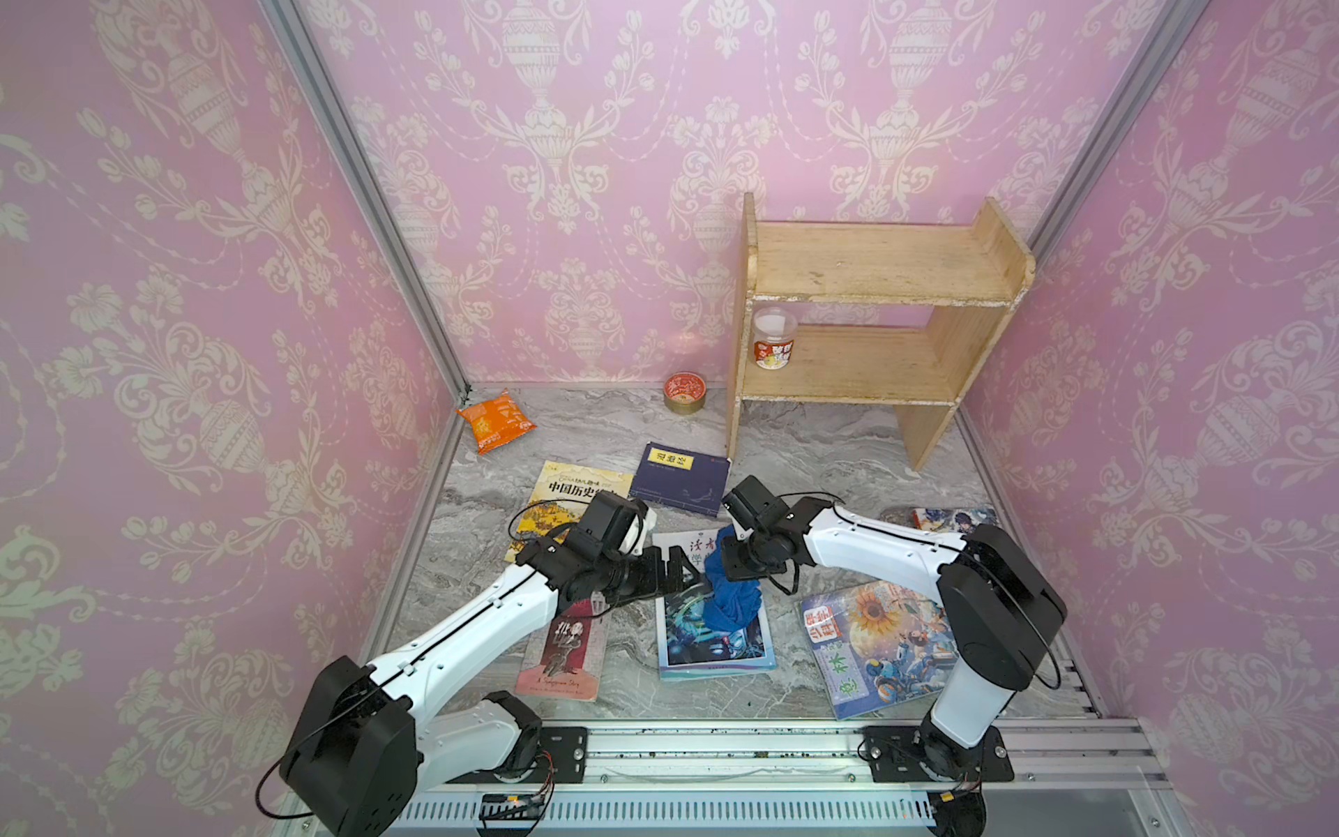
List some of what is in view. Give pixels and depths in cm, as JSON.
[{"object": "aluminium front rail", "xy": [731, 780], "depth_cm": 72.9}, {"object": "white red cup", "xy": [775, 329], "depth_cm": 94.5}, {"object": "orange snack bag", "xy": [496, 422], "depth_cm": 111.7}, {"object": "wooden two-tier shelf", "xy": [971, 275], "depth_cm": 79.1}]
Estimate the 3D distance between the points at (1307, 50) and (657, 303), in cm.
92.8
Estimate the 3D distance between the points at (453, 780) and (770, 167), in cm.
106.3
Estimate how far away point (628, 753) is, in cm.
76.0
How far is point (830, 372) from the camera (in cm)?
96.7
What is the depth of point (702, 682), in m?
0.82
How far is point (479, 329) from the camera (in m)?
1.16
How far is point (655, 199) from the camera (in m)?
0.93
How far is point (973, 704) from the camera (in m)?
0.57
